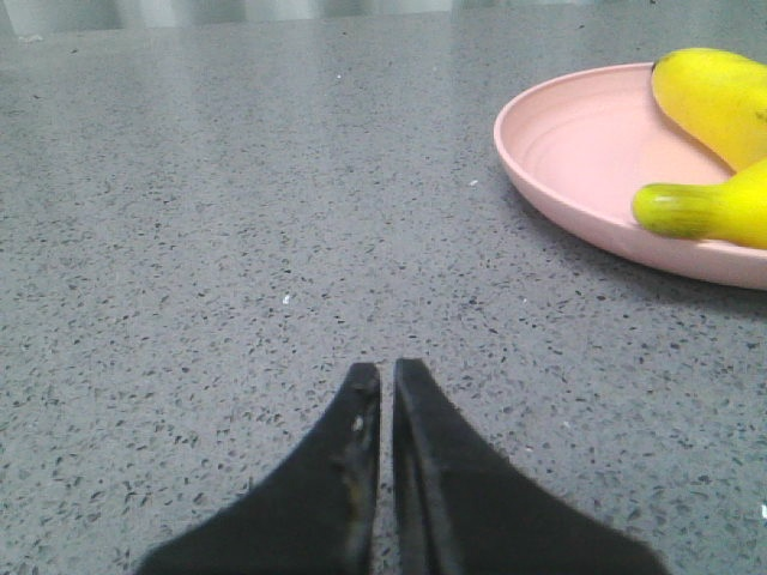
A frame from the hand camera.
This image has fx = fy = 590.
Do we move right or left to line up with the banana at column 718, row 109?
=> right
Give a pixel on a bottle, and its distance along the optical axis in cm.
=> No bottle in view
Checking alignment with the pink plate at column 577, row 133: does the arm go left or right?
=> right
